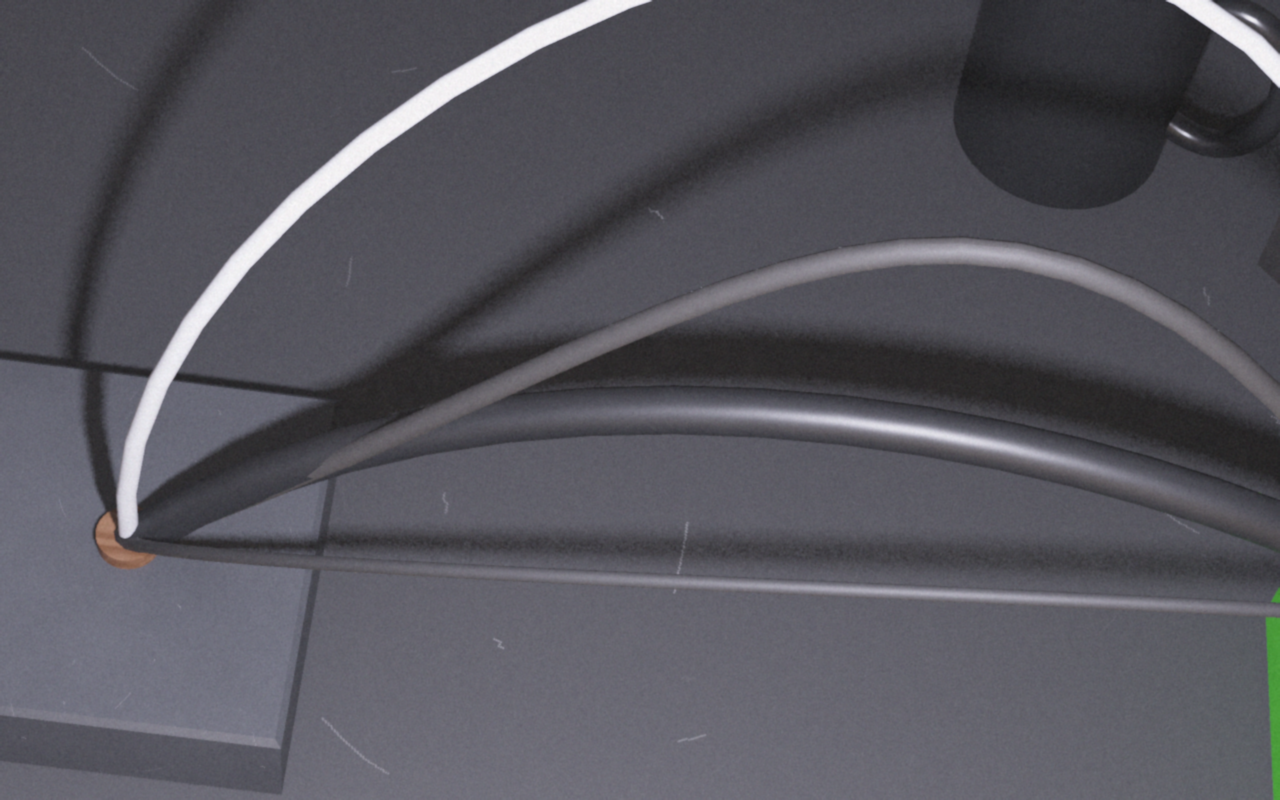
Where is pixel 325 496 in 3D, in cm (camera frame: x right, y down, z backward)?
(-9.6, 3.0, -88.7)

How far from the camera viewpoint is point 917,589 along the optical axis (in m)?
0.714

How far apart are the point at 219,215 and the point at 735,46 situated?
199 millimetres

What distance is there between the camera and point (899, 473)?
0.949m

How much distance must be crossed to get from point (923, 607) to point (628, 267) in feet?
0.522

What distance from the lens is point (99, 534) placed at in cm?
86.3

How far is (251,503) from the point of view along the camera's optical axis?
0.836 meters

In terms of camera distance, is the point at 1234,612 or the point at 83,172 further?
the point at 83,172

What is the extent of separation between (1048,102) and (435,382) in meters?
0.227

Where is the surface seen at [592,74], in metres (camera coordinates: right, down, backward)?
(-0.017, -0.116, -1.032)

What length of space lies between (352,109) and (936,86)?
0.210 meters

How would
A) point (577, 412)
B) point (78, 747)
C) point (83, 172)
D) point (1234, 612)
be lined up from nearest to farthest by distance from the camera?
point (1234, 612) < point (577, 412) < point (78, 747) < point (83, 172)

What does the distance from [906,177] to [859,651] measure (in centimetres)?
19.3

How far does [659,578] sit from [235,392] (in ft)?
0.730

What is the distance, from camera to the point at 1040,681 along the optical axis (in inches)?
35.84

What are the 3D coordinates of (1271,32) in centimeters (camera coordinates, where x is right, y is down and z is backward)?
(20.7, -12.1, -95.1)

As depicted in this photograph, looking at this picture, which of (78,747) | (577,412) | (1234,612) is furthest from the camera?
(78,747)

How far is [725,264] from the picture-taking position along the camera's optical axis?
990 millimetres

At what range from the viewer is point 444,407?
2.566 feet

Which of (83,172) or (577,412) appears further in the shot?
(83,172)

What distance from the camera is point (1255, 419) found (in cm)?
97.5

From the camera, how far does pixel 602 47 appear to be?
40.94 inches
